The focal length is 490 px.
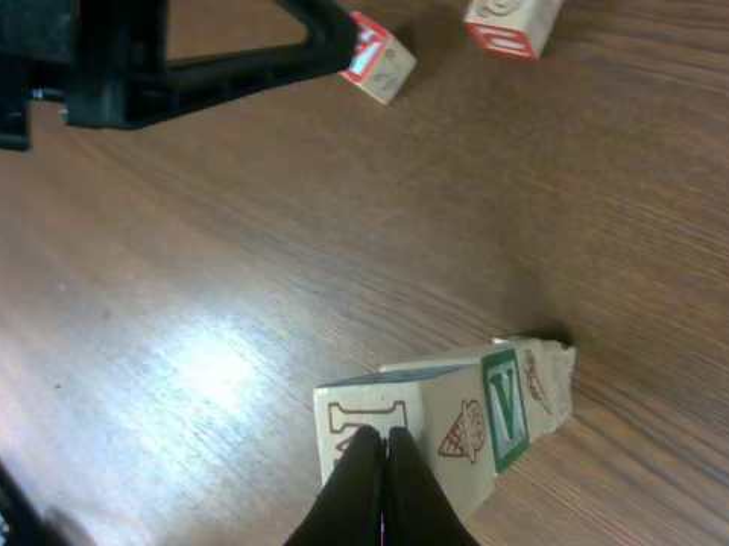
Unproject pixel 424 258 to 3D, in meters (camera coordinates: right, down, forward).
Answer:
(0.032, -0.008, 0.263)

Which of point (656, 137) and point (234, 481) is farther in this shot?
point (234, 481)

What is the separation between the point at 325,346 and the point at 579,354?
14.0cm

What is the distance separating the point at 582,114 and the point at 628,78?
0.02 meters

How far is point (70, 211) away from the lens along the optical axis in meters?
0.44

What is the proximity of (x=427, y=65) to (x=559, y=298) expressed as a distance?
14.4cm

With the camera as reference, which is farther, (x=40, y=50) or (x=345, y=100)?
(x=345, y=100)

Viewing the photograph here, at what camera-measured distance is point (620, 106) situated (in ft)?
0.71

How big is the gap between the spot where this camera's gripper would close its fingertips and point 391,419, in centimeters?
0.7

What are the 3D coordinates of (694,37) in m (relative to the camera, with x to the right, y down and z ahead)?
(0.142, -0.101, 0.204)

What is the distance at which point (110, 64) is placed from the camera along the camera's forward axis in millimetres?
120

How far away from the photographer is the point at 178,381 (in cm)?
35.6

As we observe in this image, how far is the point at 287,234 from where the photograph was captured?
313mm

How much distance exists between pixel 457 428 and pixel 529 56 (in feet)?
0.66

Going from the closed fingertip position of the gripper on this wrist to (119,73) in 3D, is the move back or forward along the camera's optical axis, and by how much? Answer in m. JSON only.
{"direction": "forward", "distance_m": 0.026}

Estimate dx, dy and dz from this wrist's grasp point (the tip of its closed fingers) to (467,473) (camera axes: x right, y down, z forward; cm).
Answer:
(1.9, 0.9, 1.1)

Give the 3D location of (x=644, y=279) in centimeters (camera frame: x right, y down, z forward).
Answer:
(12.2, 0.3, 20.9)

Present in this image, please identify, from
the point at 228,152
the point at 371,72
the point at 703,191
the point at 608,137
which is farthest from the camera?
the point at 228,152

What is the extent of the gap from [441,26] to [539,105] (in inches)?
2.96

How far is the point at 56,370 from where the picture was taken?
43.5cm

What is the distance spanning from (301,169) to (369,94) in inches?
2.44

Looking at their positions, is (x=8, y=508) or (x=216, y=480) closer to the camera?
(x=216, y=480)

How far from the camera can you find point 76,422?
1.367 feet

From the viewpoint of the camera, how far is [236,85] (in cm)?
14.5

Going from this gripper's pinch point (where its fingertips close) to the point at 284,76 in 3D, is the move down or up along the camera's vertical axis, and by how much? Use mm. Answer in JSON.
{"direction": "up", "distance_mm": 95}

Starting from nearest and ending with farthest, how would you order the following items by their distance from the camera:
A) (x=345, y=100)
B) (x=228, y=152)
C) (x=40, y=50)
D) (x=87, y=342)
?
(x=40, y=50), (x=345, y=100), (x=228, y=152), (x=87, y=342)

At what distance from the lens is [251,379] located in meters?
0.32
